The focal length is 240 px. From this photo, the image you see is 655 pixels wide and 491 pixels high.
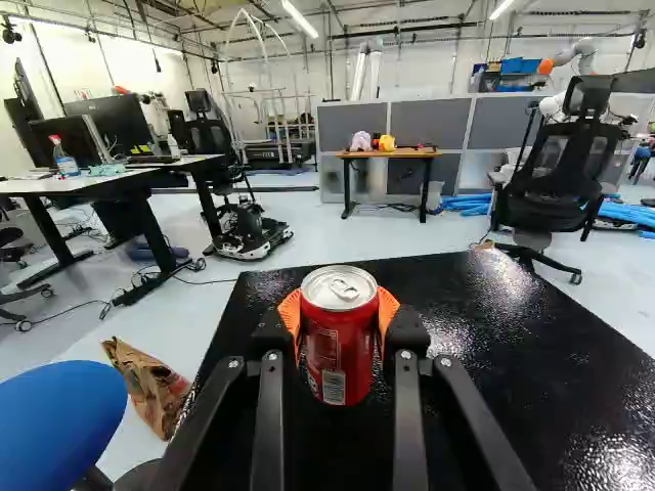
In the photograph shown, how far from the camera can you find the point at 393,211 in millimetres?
3064

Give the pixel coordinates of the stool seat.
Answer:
(60, 419)

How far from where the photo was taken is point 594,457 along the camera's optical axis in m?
0.169

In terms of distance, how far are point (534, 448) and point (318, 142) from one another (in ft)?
10.143

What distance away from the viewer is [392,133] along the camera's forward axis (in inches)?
105.78

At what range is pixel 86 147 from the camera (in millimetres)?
1511

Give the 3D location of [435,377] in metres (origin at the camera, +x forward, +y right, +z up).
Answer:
(0.118, 0.047, -0.059)

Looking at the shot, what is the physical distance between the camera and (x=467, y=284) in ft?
1.184

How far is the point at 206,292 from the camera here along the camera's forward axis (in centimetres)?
171.9

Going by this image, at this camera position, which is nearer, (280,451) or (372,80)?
(280,451)

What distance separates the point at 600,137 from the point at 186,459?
1898mm

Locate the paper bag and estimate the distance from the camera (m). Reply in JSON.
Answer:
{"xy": [153, 387], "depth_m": 0.831}

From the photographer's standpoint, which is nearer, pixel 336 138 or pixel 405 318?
pixel 405 318

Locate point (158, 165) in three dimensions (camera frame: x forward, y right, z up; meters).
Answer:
(1.677, -1.247, 0.638)

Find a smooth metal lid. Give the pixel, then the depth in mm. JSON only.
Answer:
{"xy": [338, 287], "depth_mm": 176}

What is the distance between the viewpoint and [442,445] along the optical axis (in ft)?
0.603

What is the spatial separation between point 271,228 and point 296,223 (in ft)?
1.829

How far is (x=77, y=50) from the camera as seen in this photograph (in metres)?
4.698

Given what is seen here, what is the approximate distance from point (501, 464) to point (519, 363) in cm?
20.9

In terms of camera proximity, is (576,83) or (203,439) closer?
(203,439)

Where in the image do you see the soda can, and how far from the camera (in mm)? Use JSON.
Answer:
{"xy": [324, 353], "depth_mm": 176}
